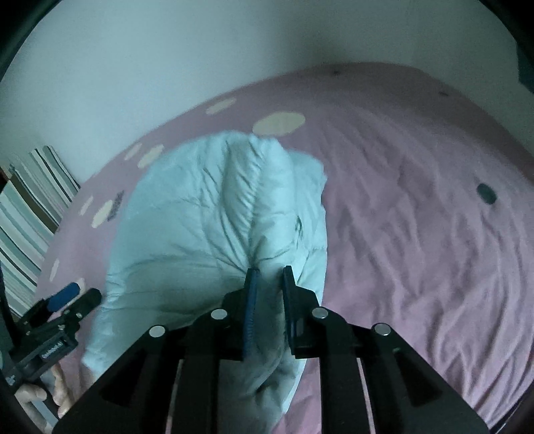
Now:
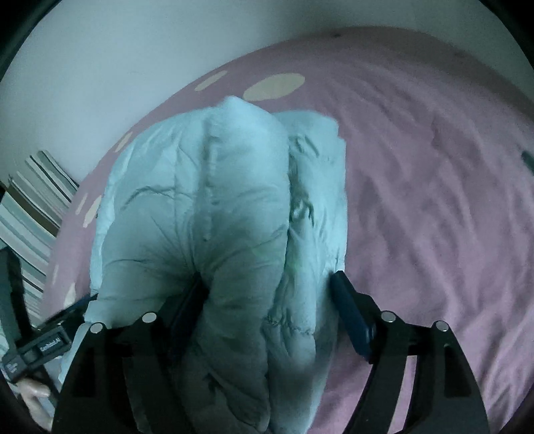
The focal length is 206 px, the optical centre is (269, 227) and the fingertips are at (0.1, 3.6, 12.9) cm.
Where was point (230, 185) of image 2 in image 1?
[267, 206]
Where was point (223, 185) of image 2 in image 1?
[262, 204]
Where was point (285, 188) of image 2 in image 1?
[294, 211]
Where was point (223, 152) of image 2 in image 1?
[263, 179]
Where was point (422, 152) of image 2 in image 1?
[388, 188]
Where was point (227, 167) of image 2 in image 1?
[265, 191]
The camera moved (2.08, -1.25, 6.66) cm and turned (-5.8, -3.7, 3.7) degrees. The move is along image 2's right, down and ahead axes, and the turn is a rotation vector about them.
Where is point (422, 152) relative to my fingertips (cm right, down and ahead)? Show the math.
Same point in image 1: (388, 188)
Lens distortion: too large to triangulate
Depth: about 12.8 cm
Right of the camera: about 12.8 cm
Down from the camera: about -6.3 cm
From the fingertips = (right, down, depth) - fingertips = (12.8, -6.3, 12.8) - (0.1, 3.6, 12.9) = (12.7, -9.9, -0.1) cm
Between the fingers? no
